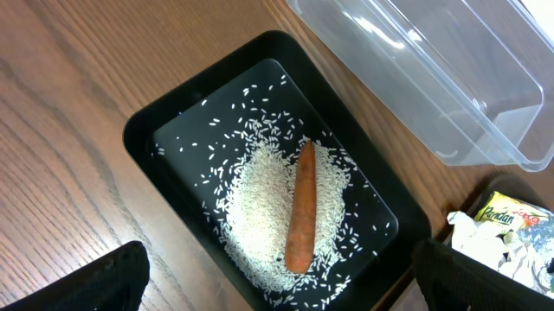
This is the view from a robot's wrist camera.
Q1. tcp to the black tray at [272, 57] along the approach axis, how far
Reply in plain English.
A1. To be level with the black tray at [272, 57], the gripper must still advance 0.249 m.

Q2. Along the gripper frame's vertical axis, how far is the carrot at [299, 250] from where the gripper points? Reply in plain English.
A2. The up/down offset of the carrot at [299, 250] from the tool axis, in the gripper's frame, is 0.122 m down.

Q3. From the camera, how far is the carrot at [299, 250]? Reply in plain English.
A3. The carrot at [299, 250] has a depth from the camera of 0.262 m.

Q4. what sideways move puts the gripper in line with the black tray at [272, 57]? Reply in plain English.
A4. The lateral offset of the black tray at [272, 57] from the gripper fingertips is 0.007 m to the left.

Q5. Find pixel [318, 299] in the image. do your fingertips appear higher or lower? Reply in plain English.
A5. In the image, the fingertips appear higher than pixel [318, 299].

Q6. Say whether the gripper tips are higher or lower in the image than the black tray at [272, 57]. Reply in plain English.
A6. In the image, the gripper tips appear lower than the black tray at [272, 57].

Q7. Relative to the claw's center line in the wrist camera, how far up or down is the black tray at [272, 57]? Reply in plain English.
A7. In the wrist camera image, the vertical offset of the black tray at [272, 57] from the gripper's pointing line is 0.034 m up.

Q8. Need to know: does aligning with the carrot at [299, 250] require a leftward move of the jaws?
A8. No

